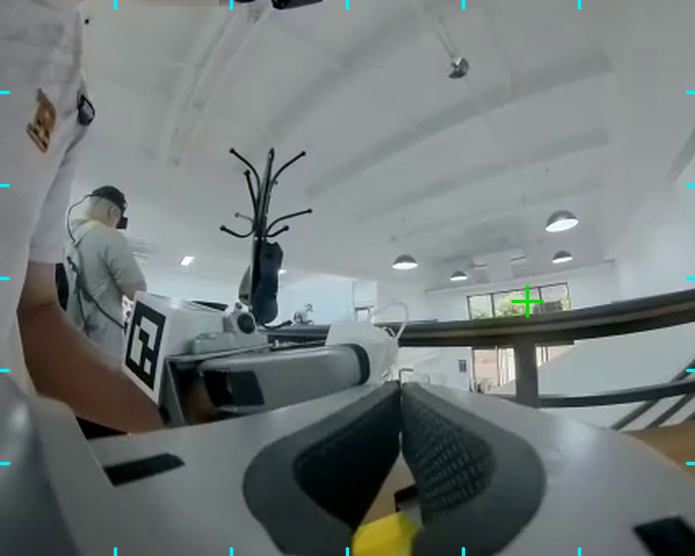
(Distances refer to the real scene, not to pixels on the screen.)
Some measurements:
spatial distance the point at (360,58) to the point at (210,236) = 6.56 metres.
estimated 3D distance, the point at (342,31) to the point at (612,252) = 8.73 metres.
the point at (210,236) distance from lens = 7.25 metres.
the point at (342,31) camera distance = 2.21 metres.
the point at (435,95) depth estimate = 3.03 metres.
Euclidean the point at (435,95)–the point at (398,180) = 2.32 metres.
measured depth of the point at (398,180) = 5.27 metres.
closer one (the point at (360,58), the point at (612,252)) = The point at (360,58).
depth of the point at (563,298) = 5.66 metres.
